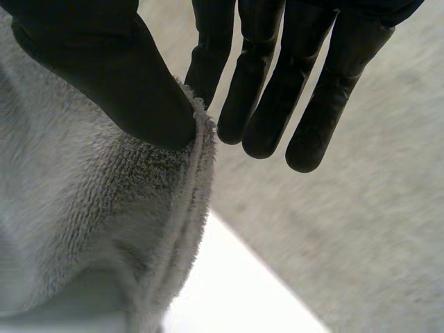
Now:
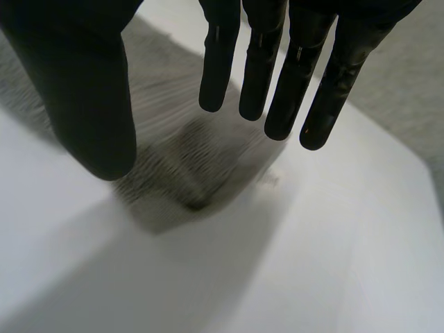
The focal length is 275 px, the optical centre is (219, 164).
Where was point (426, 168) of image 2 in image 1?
out of view
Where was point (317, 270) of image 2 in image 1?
out of view
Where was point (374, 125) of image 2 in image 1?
[308, 316]
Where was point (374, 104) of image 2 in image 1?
[308, 295]
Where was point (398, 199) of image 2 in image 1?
out of view
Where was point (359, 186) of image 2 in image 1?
out of view
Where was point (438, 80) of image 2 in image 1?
[353, 289]
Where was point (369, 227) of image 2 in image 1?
out of view
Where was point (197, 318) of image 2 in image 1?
out of view
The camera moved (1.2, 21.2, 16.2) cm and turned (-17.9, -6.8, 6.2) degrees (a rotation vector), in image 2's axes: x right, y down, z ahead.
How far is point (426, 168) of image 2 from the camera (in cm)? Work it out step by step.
Match in image 1: out of view, so can't triangulate
Estimated depth ≈ 55.1 cm
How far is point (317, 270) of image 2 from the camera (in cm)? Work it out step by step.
Match in image 1: out of view, so can't triangulate
Estimated depth ≈ 19.5 cm
